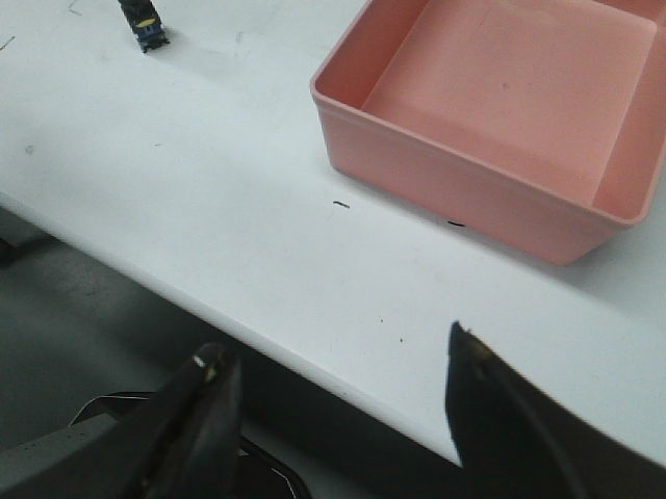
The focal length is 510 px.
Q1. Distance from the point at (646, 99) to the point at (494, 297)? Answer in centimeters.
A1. 21.5

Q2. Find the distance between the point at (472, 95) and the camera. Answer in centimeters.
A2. 48.2

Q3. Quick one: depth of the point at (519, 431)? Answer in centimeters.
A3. 7.5

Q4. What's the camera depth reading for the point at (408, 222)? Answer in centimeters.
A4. 43.1

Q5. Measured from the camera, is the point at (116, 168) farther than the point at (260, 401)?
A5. no

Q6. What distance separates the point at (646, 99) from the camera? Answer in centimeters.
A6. 43.4

